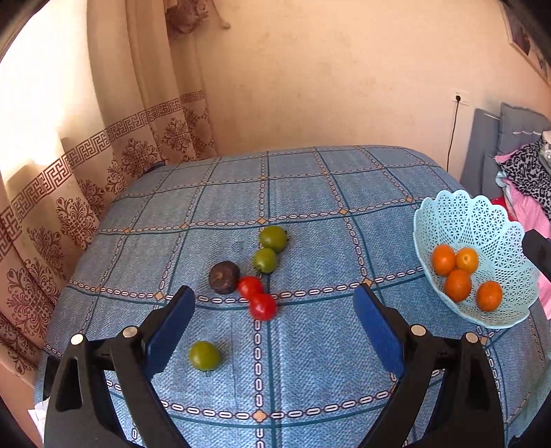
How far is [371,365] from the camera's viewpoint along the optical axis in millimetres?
155

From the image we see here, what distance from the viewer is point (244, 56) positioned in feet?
2.690

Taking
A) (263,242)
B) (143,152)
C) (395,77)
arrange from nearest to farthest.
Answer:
(263,242)
(143,152)
(395,77)

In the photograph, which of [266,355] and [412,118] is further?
[412,118]

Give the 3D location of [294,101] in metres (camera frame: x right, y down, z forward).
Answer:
(0.098, -0.634, 0.978)

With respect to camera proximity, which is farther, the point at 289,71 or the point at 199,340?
the point at 289,71

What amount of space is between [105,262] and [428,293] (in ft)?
1.578

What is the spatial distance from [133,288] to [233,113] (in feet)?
3.417

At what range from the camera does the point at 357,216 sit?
31.4 cm

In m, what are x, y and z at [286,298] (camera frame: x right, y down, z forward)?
(0.013, 0.081, 0.225)

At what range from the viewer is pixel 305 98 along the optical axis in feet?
3.163

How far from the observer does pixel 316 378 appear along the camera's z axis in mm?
155

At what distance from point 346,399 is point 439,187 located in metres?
0.414

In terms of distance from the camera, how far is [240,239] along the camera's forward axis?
0.992ft

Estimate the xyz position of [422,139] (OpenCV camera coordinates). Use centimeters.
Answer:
(91.0, -53.0, 101.9)

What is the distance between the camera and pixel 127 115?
18.00 inches

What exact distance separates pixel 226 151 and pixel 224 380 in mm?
1182

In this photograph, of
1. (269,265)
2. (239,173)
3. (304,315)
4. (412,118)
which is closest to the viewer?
(304,315)

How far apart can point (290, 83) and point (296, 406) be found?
3.840 feet

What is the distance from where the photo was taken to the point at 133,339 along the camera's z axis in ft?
0.195

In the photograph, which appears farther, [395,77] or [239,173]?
[395,77]

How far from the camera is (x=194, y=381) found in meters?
0.156

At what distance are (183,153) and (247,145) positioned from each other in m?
0.472
